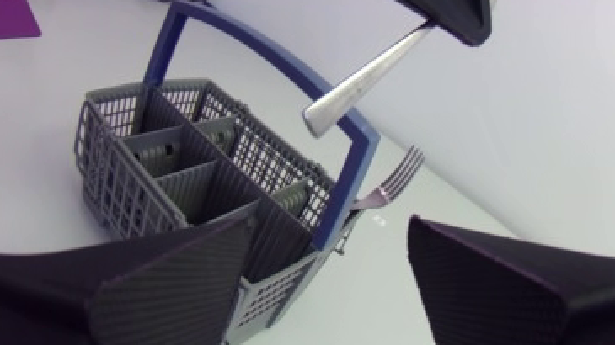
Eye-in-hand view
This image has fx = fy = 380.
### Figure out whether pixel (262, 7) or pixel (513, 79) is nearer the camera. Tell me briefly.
For pixel (513, 79) versus pixel (262, 7), closer to the camera is pixel (513, 79).

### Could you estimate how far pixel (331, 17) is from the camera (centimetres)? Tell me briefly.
The estimated depth of pixel (331, 17) from the camera is 81 cm.

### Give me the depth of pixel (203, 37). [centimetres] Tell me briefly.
From the lens, pixel (203, 37) is about 82 cm away.

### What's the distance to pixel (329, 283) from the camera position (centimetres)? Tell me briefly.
From the lens, pixel (329, 283) is about 40 cm away.

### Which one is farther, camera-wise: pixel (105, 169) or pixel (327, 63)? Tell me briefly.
Of pixel (105, 169) and pixel (327, 63), the more distant from the viewpoint is pixel (327, 63).

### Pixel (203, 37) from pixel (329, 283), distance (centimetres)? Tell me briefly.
Pixel (329, 283) lies at a distance from pixel (203, 37) of about 65 cm.

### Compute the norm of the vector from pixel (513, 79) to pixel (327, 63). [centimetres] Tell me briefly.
Taking depth into account, pixel (513, 79) and pixel (327, 63) are 41 cm apart.

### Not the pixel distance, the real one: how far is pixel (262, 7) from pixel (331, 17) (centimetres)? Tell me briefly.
Going straight from pixel (262, 7) to pixel (331, 17) covers 22 cm.

